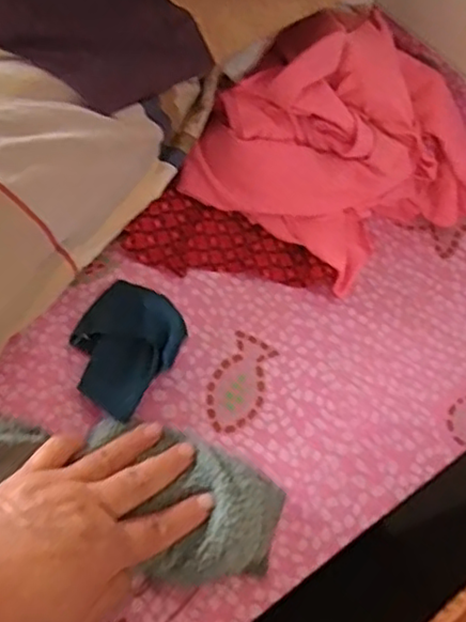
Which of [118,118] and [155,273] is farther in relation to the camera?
[155,273]

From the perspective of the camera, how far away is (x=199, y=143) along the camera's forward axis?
531 millimetres

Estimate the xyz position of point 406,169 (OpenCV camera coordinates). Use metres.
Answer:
(0.131, -0.111, 0.527)

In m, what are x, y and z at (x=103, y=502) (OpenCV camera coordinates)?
(-0.074, 0.105, 0.384)

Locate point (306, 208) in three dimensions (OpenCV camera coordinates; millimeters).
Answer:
(56, -81, 528)

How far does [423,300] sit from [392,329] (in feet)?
0.13

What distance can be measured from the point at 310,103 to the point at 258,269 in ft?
0.44

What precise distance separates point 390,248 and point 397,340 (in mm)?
82

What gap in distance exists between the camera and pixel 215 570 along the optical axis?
405 mm

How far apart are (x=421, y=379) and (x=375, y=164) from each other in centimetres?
15.9

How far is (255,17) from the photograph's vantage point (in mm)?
486

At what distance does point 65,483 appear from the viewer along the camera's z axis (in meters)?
0.38

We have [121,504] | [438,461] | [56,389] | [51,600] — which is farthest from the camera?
[438,461]

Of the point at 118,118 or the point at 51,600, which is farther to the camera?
the point at 118,118

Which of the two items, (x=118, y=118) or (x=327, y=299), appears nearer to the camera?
(x=118, y=118)

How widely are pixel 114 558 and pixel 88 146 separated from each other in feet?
0.82

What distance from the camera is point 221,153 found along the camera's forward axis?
0.52 metres

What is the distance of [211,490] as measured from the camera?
1.376 ft

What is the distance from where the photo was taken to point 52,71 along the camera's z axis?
1.451 feet

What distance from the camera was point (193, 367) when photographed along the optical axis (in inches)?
18.68

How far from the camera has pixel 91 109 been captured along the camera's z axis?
0.44m

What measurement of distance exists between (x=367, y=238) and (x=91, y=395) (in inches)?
10.14

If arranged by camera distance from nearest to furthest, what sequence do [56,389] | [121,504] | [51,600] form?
[51,600], [121,504], [56,389]
